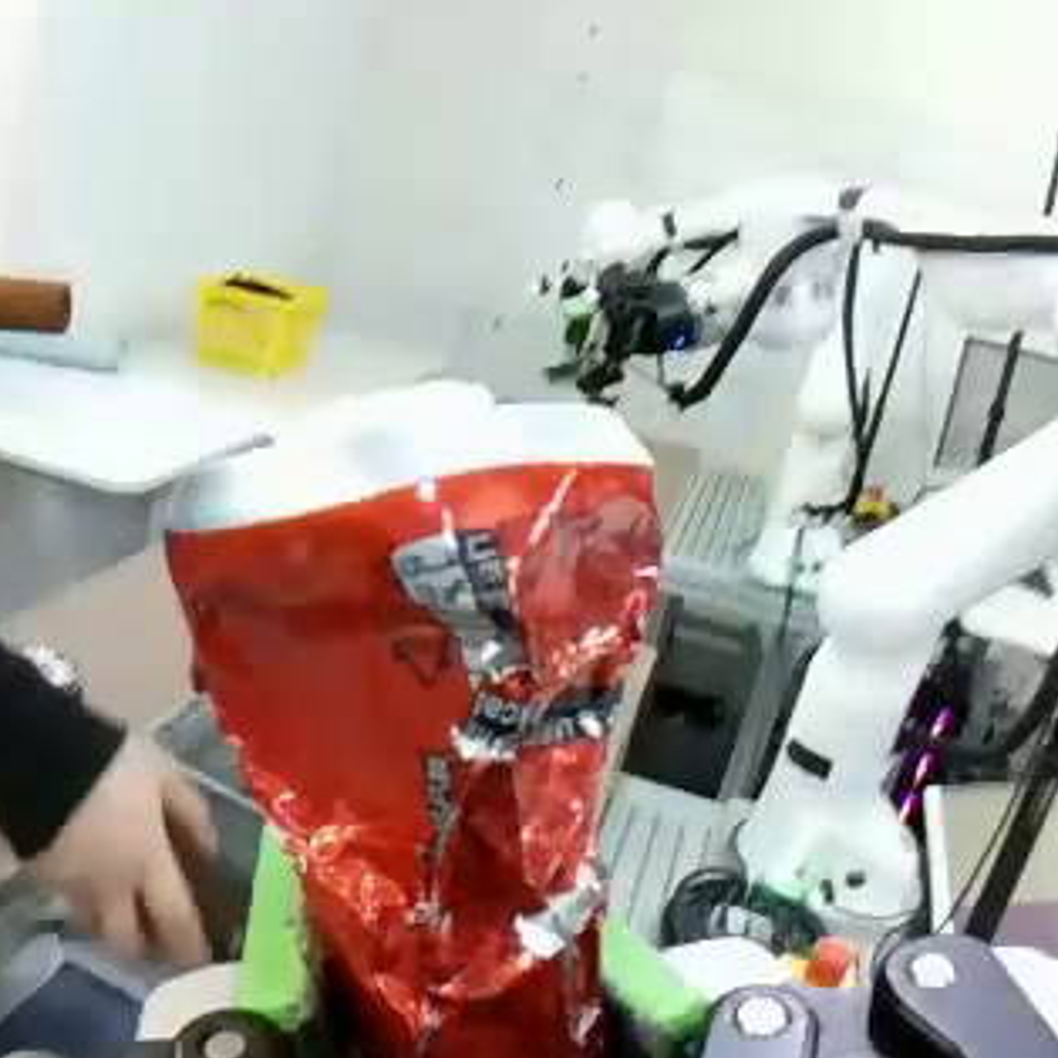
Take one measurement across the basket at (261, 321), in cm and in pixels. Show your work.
Physical size ≈ 28.1 cm
Edges: (195, 316), (315, 333)
Size in the image = √((315 - 195)² + (333 - 316)²) = 121 px
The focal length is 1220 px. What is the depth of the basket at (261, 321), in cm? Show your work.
Distance from the camera = focal length × physical size / size in the image = 1220 × 28.1 / 121 = 283.3 cm
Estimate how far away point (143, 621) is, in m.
1.230
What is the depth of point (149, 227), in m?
2.843
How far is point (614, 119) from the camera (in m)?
3.576
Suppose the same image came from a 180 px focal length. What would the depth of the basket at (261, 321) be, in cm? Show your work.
Distance from the camera = focal length × physical size / size in the image = 180 × 28.1 / 121 = 41.8 cm
